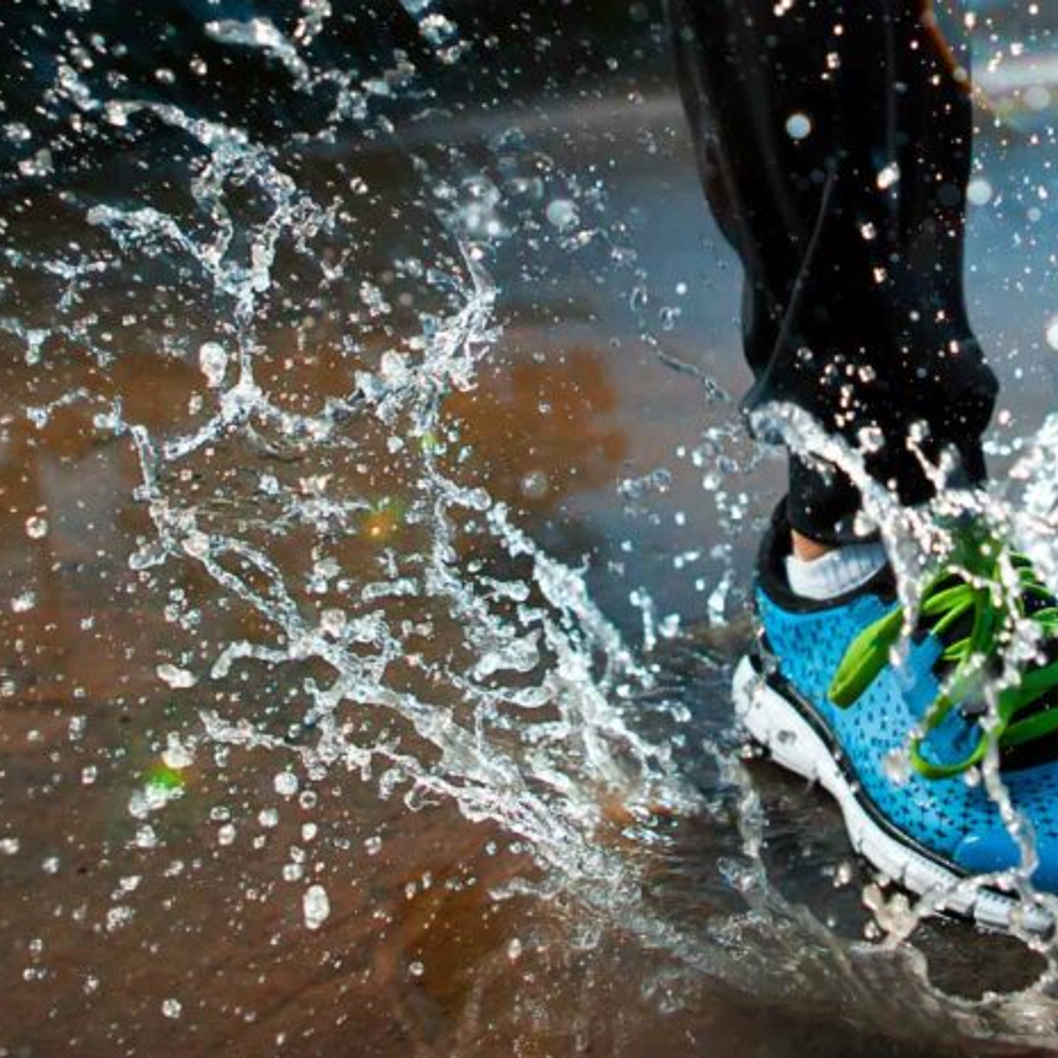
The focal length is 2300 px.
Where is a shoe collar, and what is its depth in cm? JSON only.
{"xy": [781, 581], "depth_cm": 104.1}
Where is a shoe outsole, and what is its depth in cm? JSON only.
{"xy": [881, 840], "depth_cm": 94.7}
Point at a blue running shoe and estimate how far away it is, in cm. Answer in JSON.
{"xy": [945, 736], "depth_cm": 94.5}
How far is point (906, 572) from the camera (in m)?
0.954
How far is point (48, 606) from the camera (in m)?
1.209
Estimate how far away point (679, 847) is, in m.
0.980
